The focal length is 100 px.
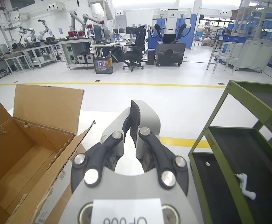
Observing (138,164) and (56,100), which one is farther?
(138,164)

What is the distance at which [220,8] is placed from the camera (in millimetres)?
4354

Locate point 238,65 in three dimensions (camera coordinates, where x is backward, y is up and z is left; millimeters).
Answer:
(-2721, 1310, -3183)

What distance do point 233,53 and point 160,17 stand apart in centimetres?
248.5

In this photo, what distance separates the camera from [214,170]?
2.457 ft

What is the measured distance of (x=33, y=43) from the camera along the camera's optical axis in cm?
364.8

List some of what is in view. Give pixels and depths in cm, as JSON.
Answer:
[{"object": "box", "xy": [42, 106], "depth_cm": 27.6}, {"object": "cart", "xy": [233, 148], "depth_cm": 55.2}]

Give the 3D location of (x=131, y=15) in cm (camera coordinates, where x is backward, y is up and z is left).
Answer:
(-478.1, 469.2, -2.0)

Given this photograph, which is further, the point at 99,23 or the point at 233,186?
the point at 99,23

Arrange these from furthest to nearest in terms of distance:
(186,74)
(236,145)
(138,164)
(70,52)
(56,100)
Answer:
(70,52) → (186,74) → (236,145) → (138,164) → (56,100)

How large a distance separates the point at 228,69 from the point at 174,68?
1763mm

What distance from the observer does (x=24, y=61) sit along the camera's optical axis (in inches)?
145.00

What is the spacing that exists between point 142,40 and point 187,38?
3459mm

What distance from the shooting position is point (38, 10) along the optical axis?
4.28 metres

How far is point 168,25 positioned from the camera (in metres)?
2.91

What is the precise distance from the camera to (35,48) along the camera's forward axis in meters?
3.58

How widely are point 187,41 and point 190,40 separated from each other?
0.19 m

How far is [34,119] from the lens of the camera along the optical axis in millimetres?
279
